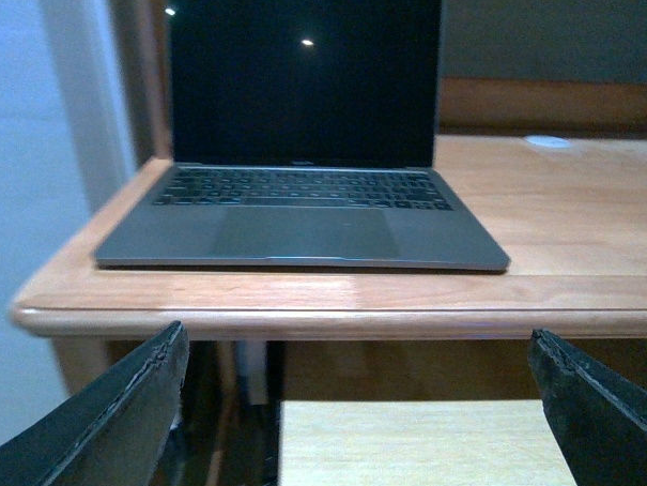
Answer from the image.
- In this image, which is closer: the laptop at column 302, row 217 or pixel column 389, row 314?
= pixel column 389, row 314
- In this image, which is closer: pixel column 59, row 413 or pixel column 453, row 476?
= pixel column 59, row 413
- In this image, which is closer: pixel column 46, row 13 or pixel column 611, row 236?
= pixel column 611, row 236
- In this image, which is closer: pixel column 89, row 457 or pixel column 501, row 334?
= pixel column 89, row 457
- For the log: distance between pixel column 501, row 334 and the laptop at column 302, row 217? (Unit: cm) Digits only.
= 18.2
- What is the Euclidean distance between pixel column 453, row 476 and pixel column 611, row 236? (Unit: cm) Digits only.
= 27.2
